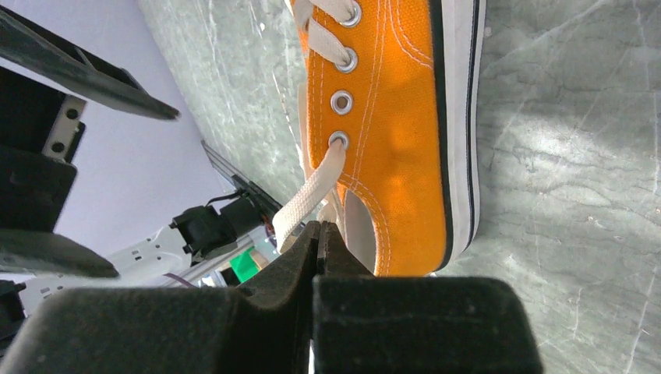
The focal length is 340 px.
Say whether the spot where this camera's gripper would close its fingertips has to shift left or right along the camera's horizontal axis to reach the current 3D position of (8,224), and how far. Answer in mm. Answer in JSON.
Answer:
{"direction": "left", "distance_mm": 161}

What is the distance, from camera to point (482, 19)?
0.415 feet

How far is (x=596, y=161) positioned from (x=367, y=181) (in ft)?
0.29

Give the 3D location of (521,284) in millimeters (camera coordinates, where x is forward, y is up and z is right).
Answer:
(186, -55, 102)

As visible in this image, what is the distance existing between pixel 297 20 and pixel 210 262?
1.912ft

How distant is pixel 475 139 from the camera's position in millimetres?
162

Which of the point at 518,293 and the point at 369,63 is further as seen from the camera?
the point at 518,293

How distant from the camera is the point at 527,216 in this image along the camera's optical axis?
16.1cm

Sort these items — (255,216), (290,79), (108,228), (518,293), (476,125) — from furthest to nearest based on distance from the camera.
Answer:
1. (108,228)
2. (255,216)
3. (290,79)
4. (518,293)
5. (476,125)

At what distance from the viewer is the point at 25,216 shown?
0.573ft

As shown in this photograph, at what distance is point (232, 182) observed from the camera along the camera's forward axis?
72.8 cm

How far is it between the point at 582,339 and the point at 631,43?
5.71 inches

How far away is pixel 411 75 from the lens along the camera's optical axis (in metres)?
0.13

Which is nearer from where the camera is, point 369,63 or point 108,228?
point 369,63

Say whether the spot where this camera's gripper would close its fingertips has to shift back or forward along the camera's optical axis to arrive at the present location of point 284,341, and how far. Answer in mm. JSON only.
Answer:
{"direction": "back", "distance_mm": 93}

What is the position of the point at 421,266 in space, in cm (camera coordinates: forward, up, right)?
(17.6, -4.2, 4.4)

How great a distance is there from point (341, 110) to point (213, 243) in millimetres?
468

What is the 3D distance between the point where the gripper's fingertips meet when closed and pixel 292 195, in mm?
302

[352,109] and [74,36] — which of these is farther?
[74,36]

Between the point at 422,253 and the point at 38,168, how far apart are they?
0.676 ft

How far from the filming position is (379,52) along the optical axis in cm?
12.8

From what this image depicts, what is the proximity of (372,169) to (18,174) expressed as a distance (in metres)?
0.18

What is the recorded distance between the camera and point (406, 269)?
17.4cm

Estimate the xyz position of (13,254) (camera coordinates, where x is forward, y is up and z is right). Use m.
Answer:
(0.131, -0.027, -0.127)

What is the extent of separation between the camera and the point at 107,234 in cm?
74.7

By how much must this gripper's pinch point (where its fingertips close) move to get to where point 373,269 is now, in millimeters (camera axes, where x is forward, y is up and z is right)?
(28, -26, 25)

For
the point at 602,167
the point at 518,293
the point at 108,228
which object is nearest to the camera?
the point at 602,167
